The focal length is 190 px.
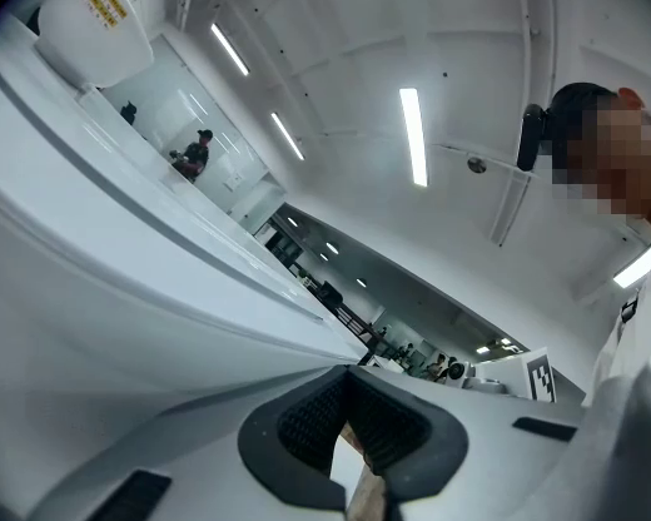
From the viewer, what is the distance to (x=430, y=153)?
246.9 cm

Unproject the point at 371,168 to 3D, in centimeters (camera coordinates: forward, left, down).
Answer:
(378.8, -94.5, -199.1)

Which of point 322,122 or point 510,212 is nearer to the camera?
point 510,212

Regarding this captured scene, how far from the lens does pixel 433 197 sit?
303.7 centimetres

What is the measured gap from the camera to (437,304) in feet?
13.014

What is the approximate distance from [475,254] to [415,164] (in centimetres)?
182.0

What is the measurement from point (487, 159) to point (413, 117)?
0.843 meters

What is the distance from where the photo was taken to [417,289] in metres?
4.205

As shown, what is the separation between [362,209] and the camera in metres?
3.997

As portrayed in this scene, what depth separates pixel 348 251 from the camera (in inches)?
204.09

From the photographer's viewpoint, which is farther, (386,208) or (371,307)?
(371,307)

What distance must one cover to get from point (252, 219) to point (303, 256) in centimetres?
184.1

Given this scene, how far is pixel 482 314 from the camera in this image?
86.74 inches

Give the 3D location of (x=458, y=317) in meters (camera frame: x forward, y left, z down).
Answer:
(3.804, -3.224, 1.365)

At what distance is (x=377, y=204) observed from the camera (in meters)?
3.848

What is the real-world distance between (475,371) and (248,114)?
5.613 meters

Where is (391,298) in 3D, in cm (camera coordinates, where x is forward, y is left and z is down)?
(438.4, -160.6, 93.4)

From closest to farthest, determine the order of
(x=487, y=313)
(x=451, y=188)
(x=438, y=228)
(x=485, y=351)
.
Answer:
(x=487, y=313), (x=451, y=188), (x=438, y=228), (x=485, y=351)

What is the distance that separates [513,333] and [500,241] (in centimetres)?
145.5

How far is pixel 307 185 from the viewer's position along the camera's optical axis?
17.324ft

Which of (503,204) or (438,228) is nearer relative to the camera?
(503,204)

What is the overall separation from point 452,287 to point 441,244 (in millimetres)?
774

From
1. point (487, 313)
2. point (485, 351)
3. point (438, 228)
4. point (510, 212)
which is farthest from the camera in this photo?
point (485, 351)
